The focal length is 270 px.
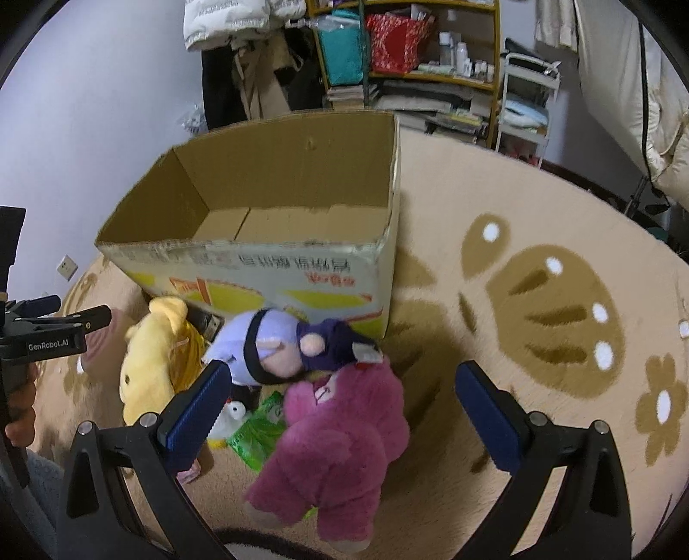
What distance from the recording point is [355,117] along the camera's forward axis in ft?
0.613

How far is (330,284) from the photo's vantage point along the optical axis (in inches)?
5.28

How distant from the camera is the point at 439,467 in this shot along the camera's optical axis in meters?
0.136

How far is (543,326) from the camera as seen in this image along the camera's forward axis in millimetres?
174

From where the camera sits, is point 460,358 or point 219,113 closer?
point 460,358

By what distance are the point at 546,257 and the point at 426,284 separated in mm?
137

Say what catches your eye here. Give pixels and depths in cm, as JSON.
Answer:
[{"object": "green packet", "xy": [254, 431], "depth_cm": 14.4}, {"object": "pink plush bear", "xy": [340, 448], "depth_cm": 9.6}, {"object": "yellow dog plush", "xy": [151, 358], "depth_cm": 13.9}, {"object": "purple-haired doll", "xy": [284, 345], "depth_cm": 14.3}, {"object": "cardboard box", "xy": [259, 267], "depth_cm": 13.3}]

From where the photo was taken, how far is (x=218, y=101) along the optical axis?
804 mm

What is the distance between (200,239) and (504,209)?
0.358 meters

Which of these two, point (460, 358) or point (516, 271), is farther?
point (516, 271)

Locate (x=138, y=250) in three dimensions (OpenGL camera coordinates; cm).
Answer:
(-14.0, 2.4, -14.1)

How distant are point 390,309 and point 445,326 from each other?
0.046 m

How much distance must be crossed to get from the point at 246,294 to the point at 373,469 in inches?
4.98

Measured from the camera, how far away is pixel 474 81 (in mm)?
636

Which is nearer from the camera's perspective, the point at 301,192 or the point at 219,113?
the point at 301,192

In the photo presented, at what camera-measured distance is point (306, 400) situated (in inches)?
5.55

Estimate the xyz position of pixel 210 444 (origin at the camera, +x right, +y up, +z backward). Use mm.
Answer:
(-102, -121, -159)

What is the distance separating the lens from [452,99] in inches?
30.54
